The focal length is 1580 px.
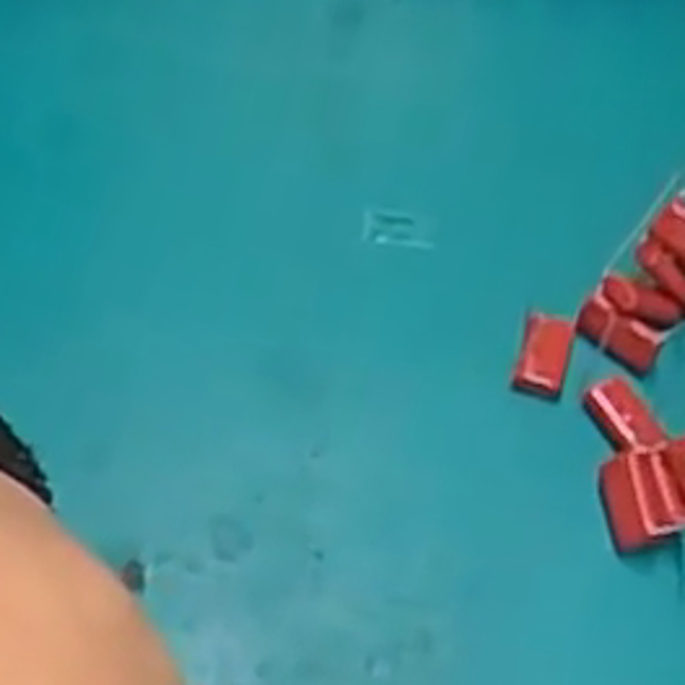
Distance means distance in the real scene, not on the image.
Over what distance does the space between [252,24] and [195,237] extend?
58mm

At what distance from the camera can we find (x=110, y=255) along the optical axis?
332 millimetres

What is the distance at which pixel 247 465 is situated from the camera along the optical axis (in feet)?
1.010

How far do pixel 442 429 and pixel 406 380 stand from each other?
1.3cm

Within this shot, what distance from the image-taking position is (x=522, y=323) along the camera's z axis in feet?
1.006

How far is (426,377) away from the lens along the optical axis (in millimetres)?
308

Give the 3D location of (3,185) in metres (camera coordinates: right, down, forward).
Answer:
(-0.074, -0.034, 0.338)

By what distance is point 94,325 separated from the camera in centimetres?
32.7

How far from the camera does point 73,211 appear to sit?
1.096 feet

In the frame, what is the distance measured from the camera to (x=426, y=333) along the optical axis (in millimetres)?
314

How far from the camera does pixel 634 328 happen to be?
303 mm

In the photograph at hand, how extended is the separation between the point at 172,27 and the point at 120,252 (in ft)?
0.186

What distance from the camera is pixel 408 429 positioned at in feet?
0.994

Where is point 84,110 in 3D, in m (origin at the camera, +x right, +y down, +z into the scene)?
(-0.056, -0.051, 0.341)

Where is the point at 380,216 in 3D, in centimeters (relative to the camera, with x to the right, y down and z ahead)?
(0.8, -2.6, 32.4)
